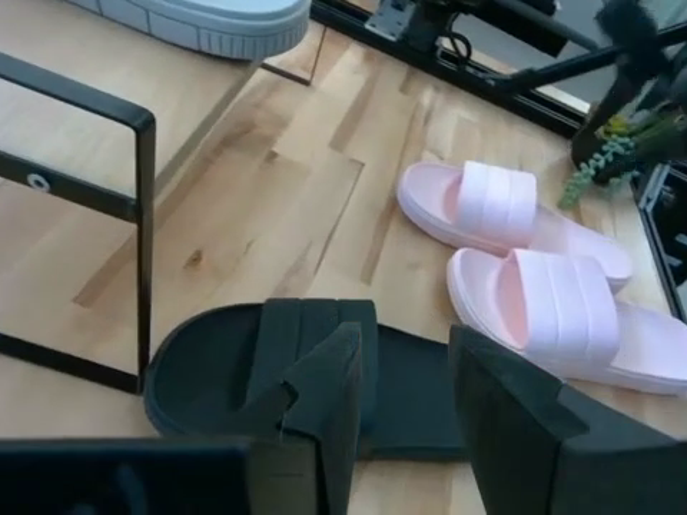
From where the picture was taken, the point at x=27, y=73 is about 0.149 m away.
In camera coordinates, the point at x=631, y=348 has a depth of 0.382 m.
Going straight from the point at x=325, y=183 to the black slide at pixel x=278, y=335 covers 0.214 m.
Between the point at x=475, y=276 and the black slide at pixel x=278, y=335, the nearer to the camera turns out to be the black slide at pixel x=278, y=335.
